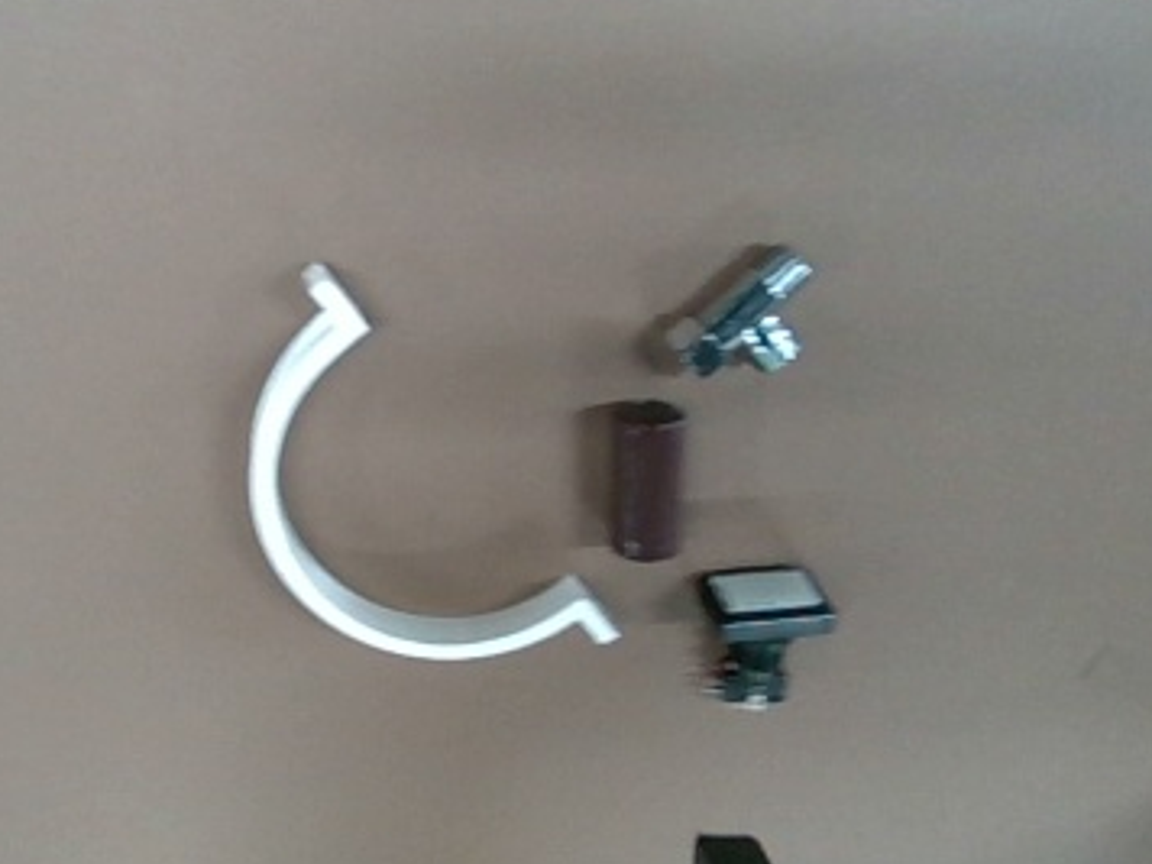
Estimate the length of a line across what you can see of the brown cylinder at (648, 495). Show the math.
Real size ≈ 6.5 cm
Edge pixels: (648, 402), (648, 561)
Size in pixels = 561 − 402 = 159 px
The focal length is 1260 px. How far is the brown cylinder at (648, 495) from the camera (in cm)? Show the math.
Depth = focal length × real size ÷ size in pixels = 1260 × 6.5 ÷ 159 = 51.5 cm
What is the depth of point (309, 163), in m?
0.472
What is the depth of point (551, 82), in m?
0.470
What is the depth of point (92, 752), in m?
0.553
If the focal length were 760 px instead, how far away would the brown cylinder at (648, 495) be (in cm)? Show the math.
Depth = focal length × real size ÷ size in pixels = 760 × 6.5 ÷ 159 = 31.1 cm
